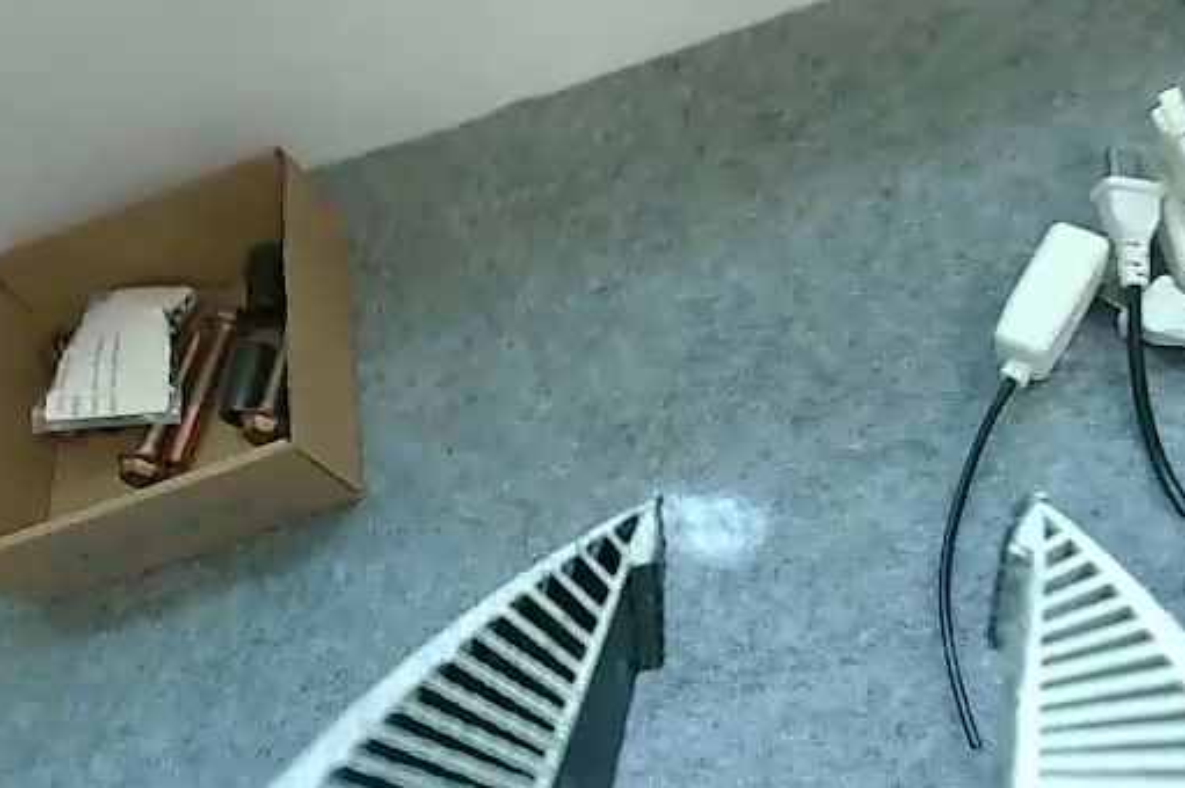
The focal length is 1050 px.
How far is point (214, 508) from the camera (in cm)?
43.1
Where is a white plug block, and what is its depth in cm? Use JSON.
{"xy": [1049, 307], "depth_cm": 37.7}
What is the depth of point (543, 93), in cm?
53.1
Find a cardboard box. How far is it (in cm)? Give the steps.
Pixel: (163, 411)
Opposite edges: (95, 220), (208, 551)
Span in pixels = sqrt((208 - 95)^2 + (551 - 220)^2) = 350 px
Actual span: about 16.7 cm
Distance = focal length * actual span / span in pixels = 1050 * 16.7 / 350 = 50.1 cm
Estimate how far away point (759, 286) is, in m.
0.455
